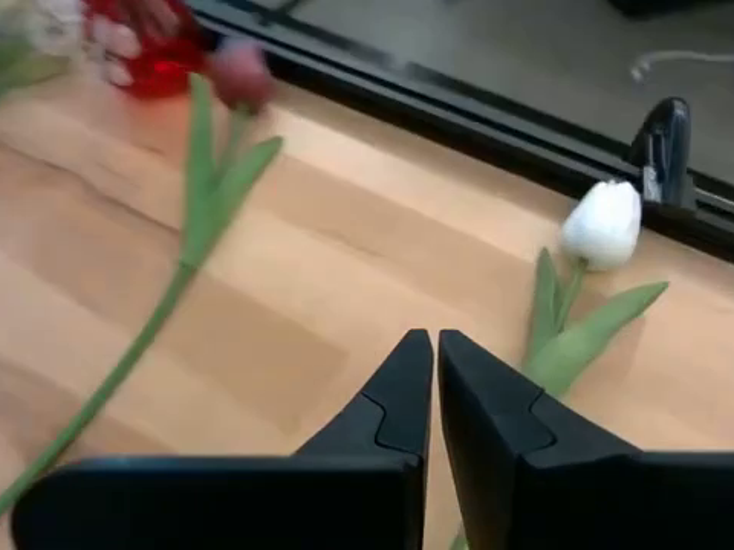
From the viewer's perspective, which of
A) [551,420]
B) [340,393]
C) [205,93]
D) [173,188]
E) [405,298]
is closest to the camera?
[551,420]

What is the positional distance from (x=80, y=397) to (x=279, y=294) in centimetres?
9.3

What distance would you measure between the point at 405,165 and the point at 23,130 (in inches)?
8.90

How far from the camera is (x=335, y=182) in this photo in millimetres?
275

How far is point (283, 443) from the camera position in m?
0.202

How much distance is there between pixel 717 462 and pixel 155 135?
12.51 inches

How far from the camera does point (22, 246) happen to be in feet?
0.844

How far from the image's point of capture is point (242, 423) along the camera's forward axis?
0.207 meters

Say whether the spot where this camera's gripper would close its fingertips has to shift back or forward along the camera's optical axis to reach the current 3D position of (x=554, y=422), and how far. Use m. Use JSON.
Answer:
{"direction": "back", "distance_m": 0.044}

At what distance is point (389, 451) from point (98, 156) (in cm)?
29.1

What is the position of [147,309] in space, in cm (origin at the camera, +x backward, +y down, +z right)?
(-23.6, 1.6, -10.1)

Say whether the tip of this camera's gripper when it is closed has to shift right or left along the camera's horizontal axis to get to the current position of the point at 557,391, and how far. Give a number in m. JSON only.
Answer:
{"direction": "right", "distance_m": 0.062}

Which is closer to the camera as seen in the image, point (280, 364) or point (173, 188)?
point (280, 364)

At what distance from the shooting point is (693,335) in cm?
22.1

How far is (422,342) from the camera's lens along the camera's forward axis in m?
0.097

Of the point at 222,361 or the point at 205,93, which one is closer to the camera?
the point at 222,361

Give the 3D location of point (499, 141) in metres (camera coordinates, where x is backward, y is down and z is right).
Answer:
(-0.273, -0.075, 0.074)

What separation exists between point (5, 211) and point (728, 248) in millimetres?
373

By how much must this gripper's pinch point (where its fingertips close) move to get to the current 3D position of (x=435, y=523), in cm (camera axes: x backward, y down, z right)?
(-7.7, 7.6, 0.9)

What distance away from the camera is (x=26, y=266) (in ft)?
0.823

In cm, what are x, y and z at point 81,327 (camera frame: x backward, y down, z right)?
(-23.2, 2.4, -12.9)

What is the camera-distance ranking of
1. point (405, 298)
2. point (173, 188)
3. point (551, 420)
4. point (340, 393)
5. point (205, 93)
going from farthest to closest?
point (205, 93) → point (173, 188) → point (405, 298) → point (340, 393) → point (551, 420)

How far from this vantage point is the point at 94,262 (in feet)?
0.824

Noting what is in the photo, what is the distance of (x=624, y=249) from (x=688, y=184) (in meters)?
0.051

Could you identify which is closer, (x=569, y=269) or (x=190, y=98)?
(x=569, y=269)

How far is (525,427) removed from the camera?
6.4cm

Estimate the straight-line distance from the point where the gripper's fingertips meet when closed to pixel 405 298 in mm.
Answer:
128
